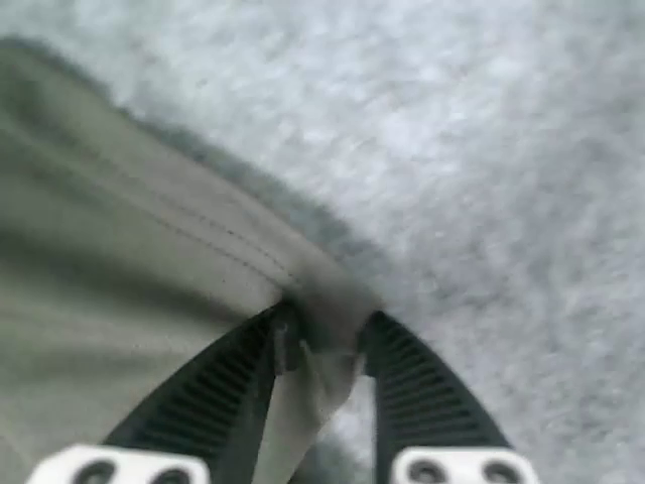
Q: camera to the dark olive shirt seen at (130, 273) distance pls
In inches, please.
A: Around 5.0 inches
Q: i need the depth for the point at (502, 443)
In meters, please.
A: Around 0.082 meters
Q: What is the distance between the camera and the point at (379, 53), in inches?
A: Around 4.2 inches
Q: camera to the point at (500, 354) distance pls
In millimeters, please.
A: Around 132 millimeters
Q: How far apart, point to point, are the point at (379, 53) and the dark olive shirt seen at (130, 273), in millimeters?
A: Around 88 millimeters
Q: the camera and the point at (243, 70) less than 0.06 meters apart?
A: No
